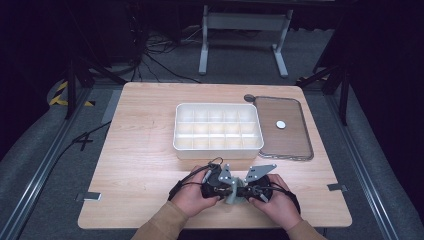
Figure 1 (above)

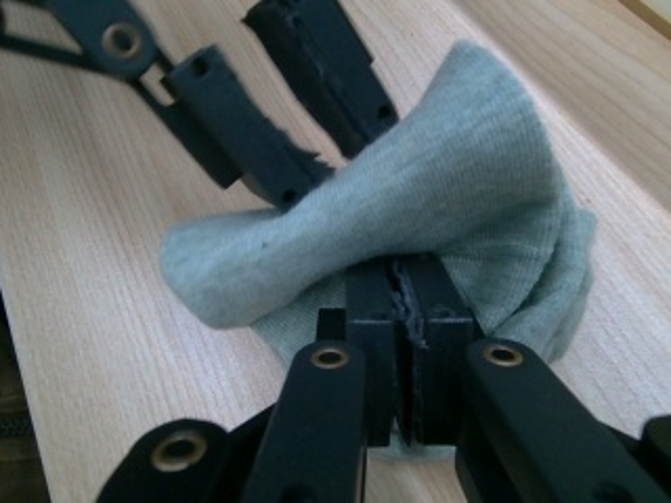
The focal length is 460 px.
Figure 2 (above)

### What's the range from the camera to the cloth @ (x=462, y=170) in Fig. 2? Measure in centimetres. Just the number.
7.2

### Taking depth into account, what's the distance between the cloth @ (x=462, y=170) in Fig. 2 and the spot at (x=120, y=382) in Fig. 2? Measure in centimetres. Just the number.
10.5

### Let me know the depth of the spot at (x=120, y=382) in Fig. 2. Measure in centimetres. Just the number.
12.3

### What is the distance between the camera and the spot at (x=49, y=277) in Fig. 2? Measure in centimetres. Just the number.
13.9

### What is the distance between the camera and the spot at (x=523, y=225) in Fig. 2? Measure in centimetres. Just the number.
8.2

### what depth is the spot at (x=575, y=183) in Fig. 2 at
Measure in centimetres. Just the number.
12.7

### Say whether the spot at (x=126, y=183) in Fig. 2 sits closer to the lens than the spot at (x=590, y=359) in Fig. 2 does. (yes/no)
No.

